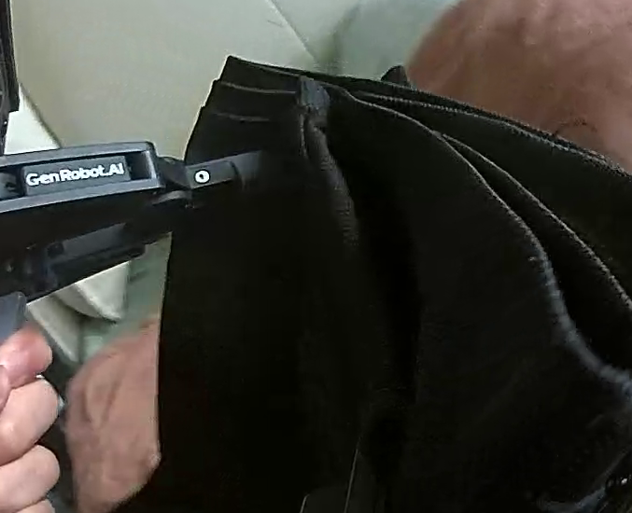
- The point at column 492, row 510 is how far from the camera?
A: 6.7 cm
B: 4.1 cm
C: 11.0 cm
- A: 6.7 cm
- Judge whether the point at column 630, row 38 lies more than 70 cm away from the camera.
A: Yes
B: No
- B: No
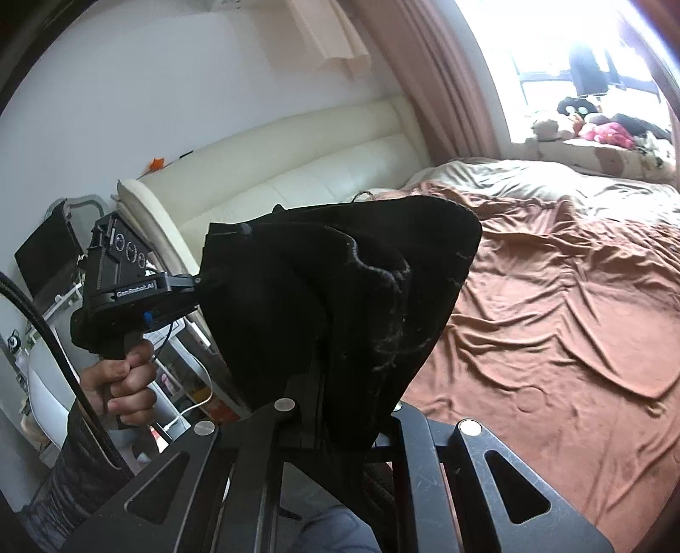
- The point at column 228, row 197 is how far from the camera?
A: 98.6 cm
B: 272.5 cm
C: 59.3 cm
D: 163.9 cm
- A: 98.6 cm
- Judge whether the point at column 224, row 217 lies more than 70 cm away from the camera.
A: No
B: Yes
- B: Yes
